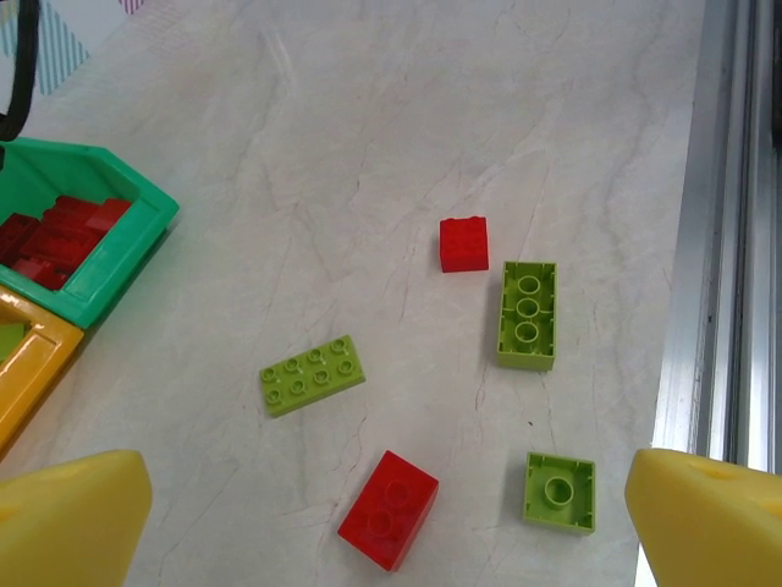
Operator: To get the small lime square at (560,492) sliding away from the eight-stud lime brick at (310,374), which side of it do I hit, left or right, camera view?
A. right
B. left
Robot: B.
Operator: If the small lime square at (560,492) slid sideways at a constant speed, which way, right or left, would get it out of the photo sooner?
A. right
B. left
Robot: A.
Operator: Measured horizontally, which is nearer the right border of the photo: the eight-stud lime brick at (310,374) or the small red cube at (464,243)?
A. the small red cube
B. the eight-stud lime brick
Robot: A.
Operator: Which side of the red brick at (390,511) needs a block so the oblong lime brick at (528,316) can't slide sideways into it, right or left, from the camera's view?
A. right
B. left
Robot: A.
Operator: If the robot shifts sideways to the camera's left, does it go toward or away from the oblong lime brick at (528,316)?
A. away from
B. toward
Robot: A.
